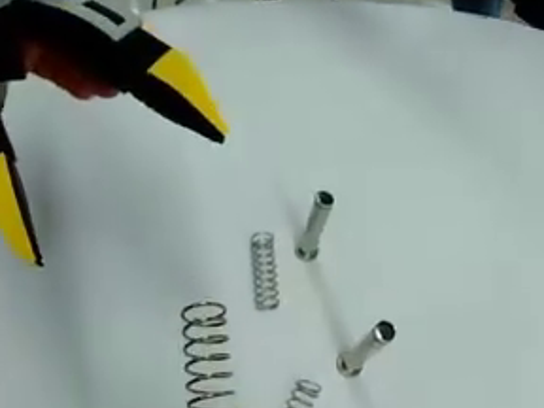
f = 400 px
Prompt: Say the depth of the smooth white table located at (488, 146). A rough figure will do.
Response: Roughly 0.40 m from the viewpoint.

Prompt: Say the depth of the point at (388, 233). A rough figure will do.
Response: Roughly 0.30 m from the viewpoint.

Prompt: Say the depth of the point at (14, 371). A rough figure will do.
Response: Roughly 0.19 m from the viewpoint.

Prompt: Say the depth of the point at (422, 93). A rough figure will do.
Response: Roughly 0.44 m from the viewpoint.

